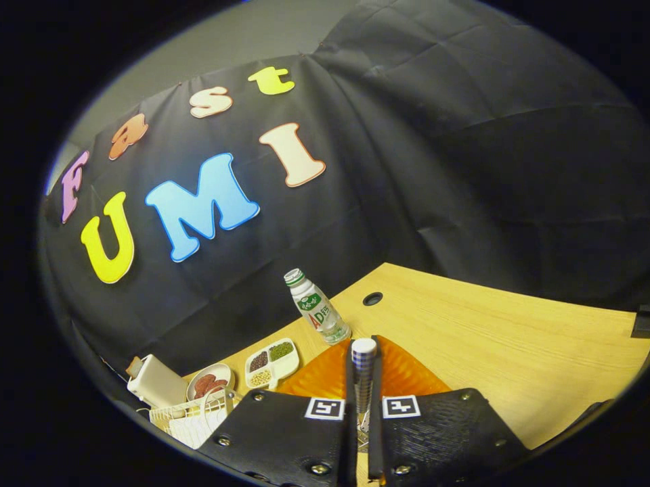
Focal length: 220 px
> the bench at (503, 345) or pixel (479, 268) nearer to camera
bench at (503, 345)
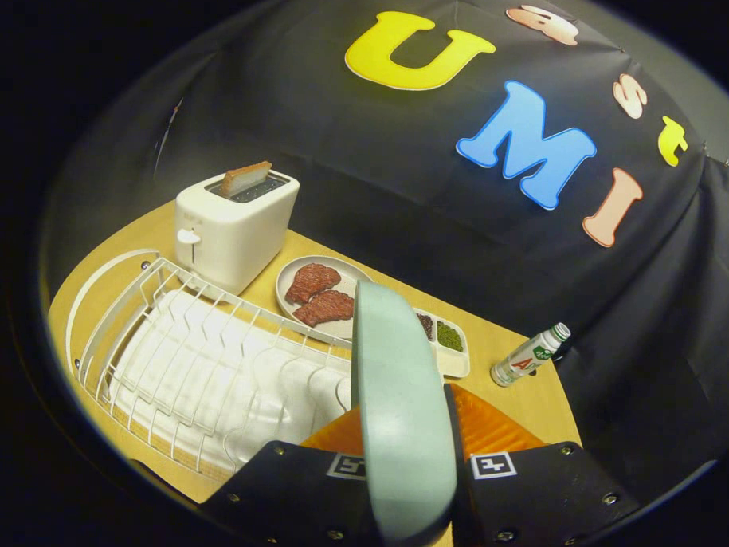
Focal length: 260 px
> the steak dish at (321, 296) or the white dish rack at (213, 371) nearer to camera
white dish rack
